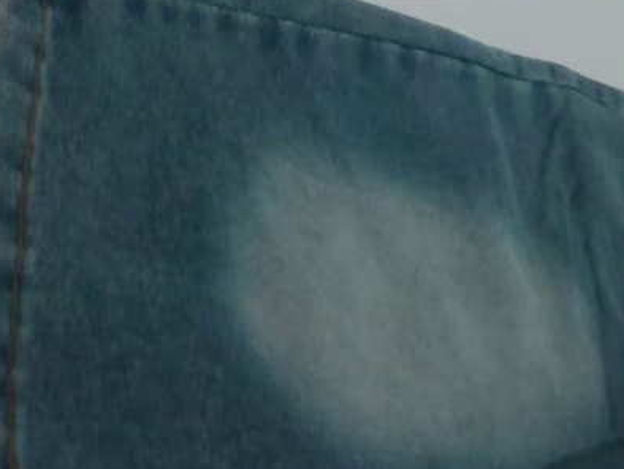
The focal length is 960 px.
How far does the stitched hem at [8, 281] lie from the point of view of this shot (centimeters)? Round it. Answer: Maybe 23 centimeters.
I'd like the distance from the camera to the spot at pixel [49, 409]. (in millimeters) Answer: That's 222 millimeters.
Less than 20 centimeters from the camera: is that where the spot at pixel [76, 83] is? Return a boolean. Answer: false
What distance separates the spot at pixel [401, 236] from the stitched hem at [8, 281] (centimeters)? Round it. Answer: About 15 centimeters.
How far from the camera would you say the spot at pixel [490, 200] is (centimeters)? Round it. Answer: Estimated at 37 centimeters.
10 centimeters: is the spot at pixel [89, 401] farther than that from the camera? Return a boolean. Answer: true
